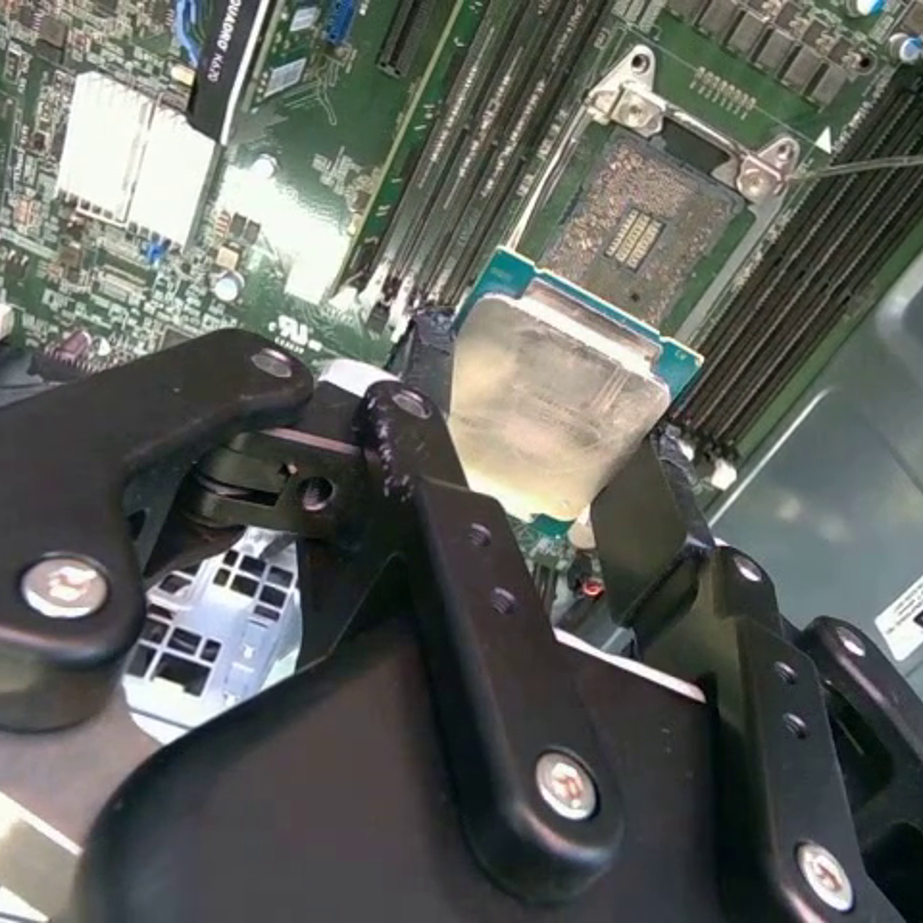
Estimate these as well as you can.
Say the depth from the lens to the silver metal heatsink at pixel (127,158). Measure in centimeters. Approx. 24 centimeters
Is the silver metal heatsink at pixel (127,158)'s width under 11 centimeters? Yep
